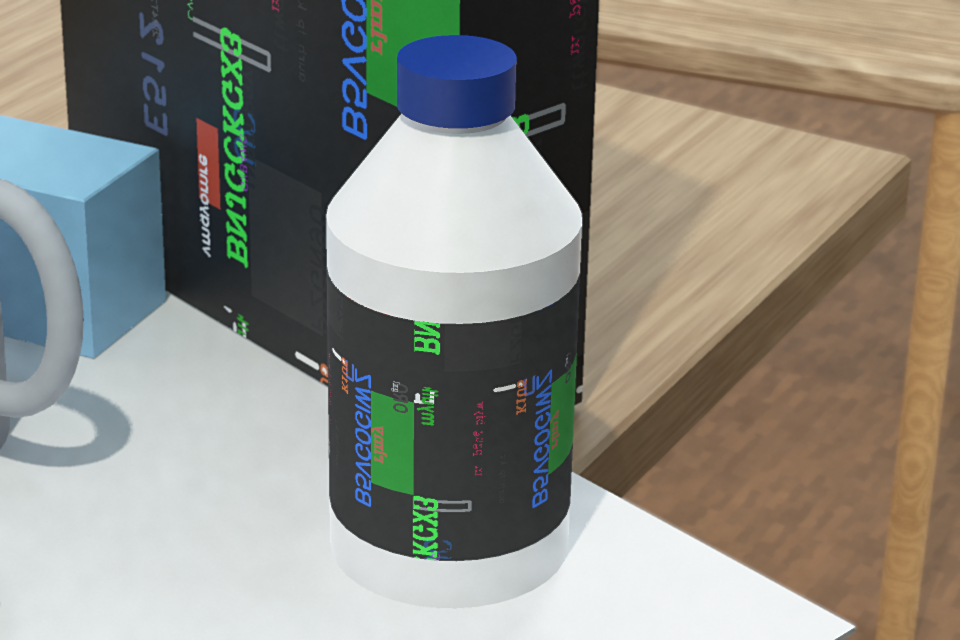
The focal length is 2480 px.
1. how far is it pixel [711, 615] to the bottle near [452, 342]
About 10.7 centimeters
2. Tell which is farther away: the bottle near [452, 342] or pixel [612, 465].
Pixel [612, 465]
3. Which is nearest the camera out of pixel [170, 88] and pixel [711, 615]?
Pixel [711, 615]
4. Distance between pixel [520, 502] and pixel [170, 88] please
About 20.6 centimeters
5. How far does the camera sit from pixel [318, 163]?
About 73.2 centimeters
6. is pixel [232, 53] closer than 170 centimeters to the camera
Yes
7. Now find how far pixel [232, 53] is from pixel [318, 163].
About 4.6 centimeters
